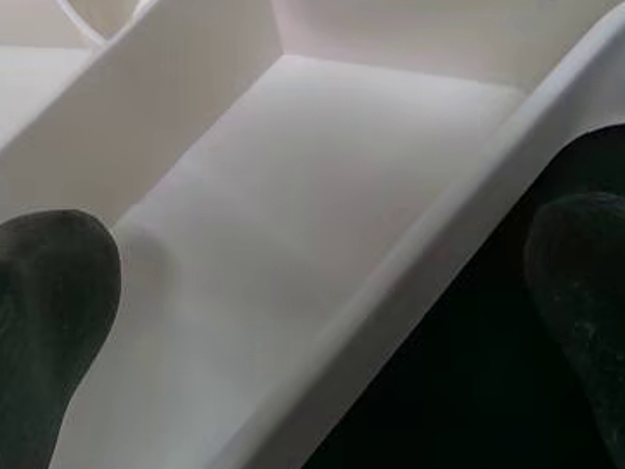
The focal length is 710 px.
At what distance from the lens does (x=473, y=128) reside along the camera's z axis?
13.0 centimetres

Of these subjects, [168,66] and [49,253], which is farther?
[168,66]

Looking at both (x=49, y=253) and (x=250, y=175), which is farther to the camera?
(x=250, y=175)

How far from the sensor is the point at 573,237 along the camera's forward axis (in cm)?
9.0

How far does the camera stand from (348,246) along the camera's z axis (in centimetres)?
12.5

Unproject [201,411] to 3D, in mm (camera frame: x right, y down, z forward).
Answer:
(-18, 28, 112)

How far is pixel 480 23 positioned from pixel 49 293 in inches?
3.39

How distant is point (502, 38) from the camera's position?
0.123 metres

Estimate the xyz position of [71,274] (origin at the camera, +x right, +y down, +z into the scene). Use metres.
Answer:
(-0.030, 0.005, 0.085)

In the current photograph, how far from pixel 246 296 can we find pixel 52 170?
1.56 inches

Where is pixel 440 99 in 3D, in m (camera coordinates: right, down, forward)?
(0.025, -0.026, 0.136)

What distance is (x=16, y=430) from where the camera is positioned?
6.8 cm

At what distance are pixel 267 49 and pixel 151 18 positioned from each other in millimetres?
33

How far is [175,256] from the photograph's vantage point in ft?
0.425

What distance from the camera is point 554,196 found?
0.139 m

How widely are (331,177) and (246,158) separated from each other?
0.018 m

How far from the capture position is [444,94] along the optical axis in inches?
5.37

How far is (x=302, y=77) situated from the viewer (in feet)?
0.480

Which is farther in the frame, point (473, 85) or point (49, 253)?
point (473, 85)

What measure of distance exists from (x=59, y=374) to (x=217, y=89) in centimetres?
7.5

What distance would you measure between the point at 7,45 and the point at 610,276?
0.142 meters
